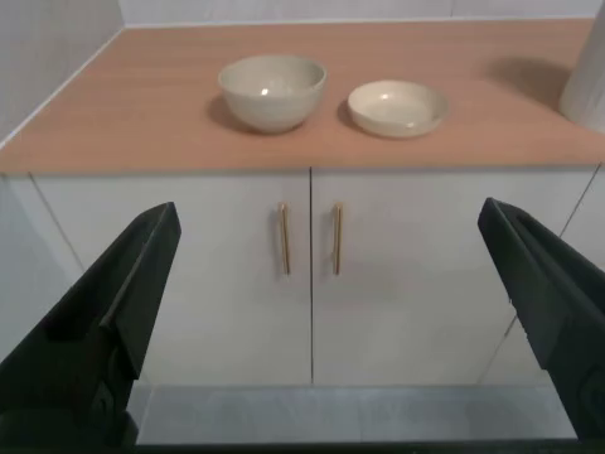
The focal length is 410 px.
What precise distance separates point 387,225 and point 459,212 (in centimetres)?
10.6

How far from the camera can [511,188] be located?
573 millimetres

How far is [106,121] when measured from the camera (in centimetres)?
59.6

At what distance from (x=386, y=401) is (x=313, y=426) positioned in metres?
0.201

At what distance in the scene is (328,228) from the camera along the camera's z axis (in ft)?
2.047

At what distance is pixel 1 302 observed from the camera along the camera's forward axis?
0.546 m

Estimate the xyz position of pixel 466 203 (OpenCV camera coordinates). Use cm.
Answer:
(23.9, -3.4, 59.2)

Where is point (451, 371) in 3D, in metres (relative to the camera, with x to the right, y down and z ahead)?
(0.348, 0.336, 0.940)

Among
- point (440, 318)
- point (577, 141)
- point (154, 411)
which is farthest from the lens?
point (154, 411)

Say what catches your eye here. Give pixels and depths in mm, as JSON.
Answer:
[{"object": "cabinet doors", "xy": [303, 264], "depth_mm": 680}]

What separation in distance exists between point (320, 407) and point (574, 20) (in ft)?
3.683

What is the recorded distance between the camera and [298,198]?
22.82 inches

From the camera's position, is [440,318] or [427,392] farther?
[427,392]

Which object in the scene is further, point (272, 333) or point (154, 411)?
point (154, 411)

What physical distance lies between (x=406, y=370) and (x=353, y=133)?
2.051ft

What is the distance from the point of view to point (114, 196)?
57.0 centimetres

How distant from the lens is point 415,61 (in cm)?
78.7

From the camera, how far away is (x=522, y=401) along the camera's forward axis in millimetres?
1037
